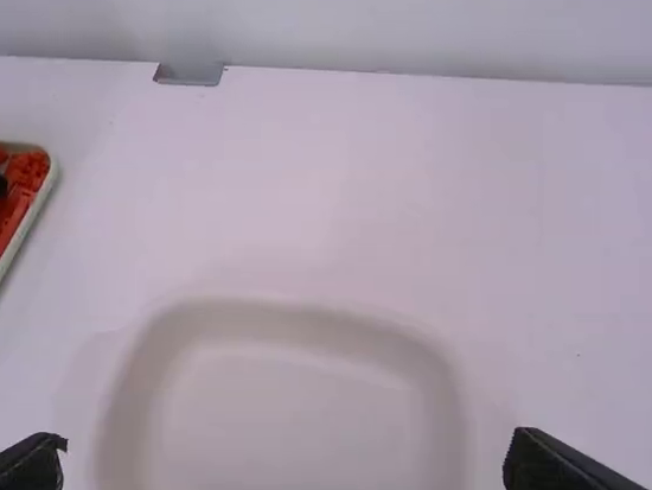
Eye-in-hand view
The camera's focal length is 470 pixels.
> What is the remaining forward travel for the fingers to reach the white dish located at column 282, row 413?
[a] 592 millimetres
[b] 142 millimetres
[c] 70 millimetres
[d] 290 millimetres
b
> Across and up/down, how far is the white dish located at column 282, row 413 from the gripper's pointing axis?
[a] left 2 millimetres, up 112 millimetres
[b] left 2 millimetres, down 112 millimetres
b
